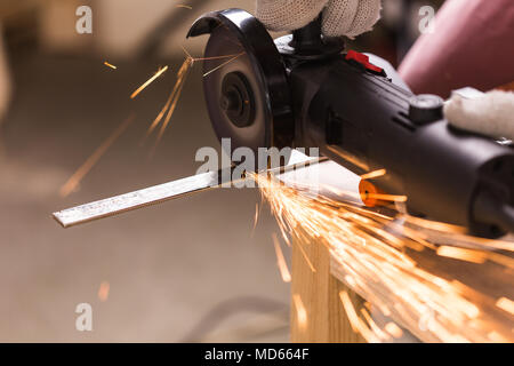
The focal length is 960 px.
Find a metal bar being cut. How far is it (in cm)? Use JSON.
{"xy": [160, 193], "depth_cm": 76.5}
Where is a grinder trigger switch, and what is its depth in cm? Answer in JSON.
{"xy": [363, 62], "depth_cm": 74.3}
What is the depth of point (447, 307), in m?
0.67
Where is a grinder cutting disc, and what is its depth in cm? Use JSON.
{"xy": [245, 81], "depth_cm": 76.3}
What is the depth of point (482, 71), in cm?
109.7
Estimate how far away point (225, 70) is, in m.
0.79
